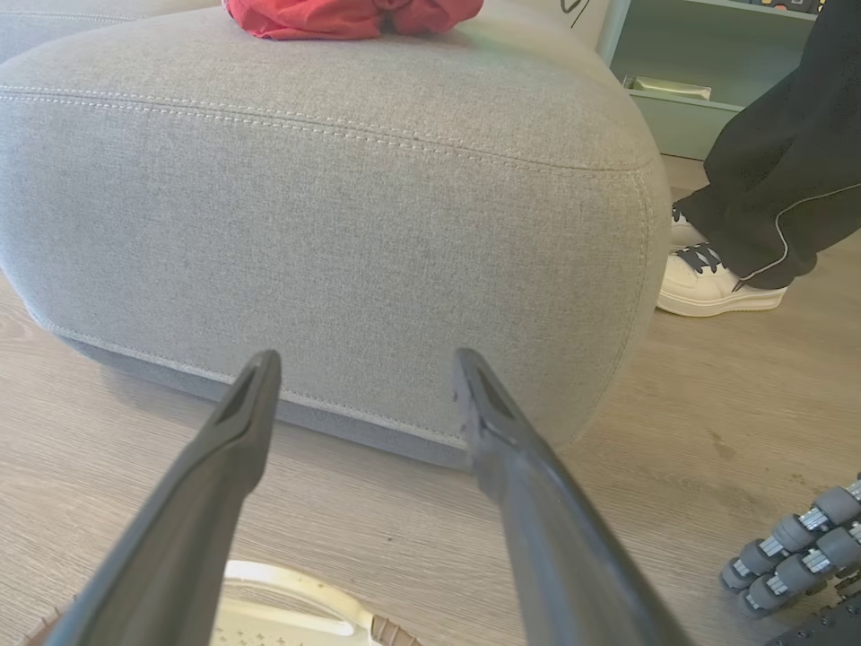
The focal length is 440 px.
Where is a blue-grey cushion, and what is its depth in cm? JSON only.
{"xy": [364, 205], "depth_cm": 26.3}
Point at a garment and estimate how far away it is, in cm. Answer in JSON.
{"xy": [842, 137], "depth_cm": 52.3}
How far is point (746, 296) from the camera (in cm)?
71.8
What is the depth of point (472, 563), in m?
0.394
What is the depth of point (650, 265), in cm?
26.9
